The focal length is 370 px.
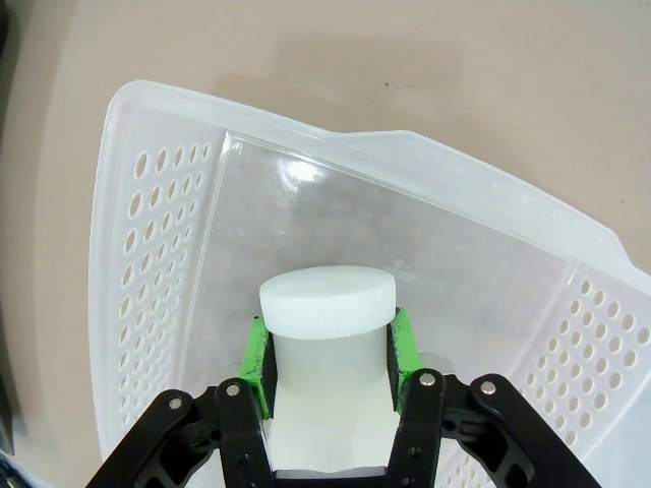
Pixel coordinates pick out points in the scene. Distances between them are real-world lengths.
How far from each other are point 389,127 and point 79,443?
32.7 centimetres

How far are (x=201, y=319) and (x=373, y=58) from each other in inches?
5.84

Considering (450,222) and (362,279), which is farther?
(450,222)

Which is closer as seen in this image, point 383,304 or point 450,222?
point 383,304

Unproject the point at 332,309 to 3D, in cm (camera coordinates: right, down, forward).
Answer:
(0.2, 1.8, 11.8)

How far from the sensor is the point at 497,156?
150 millimetres

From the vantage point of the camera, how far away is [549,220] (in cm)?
8.4

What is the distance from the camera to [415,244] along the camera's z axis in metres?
0.17

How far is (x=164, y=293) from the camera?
0.476ft

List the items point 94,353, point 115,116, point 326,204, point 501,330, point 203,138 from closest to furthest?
point 115,116, point 94,353, point 203,138, point 326,204, point 501,330

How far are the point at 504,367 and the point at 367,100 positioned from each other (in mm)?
162

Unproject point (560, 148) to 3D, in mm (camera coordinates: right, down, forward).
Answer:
(112, -50, 147)

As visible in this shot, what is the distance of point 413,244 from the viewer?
165 millimetres

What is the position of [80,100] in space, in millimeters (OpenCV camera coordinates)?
(-120, -75, 141)

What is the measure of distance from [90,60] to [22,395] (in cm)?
26.9

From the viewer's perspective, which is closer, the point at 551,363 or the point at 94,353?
the point at 94,353

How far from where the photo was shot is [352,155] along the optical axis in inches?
3.20

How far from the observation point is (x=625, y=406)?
4.41 inches

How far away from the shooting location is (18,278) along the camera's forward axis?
0.579ft

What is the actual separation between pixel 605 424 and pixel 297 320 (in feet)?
0.48

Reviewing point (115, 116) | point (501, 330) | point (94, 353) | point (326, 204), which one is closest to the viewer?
point (115, 116)

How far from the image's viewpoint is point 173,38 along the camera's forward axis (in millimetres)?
133

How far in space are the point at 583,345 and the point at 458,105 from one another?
0.13m
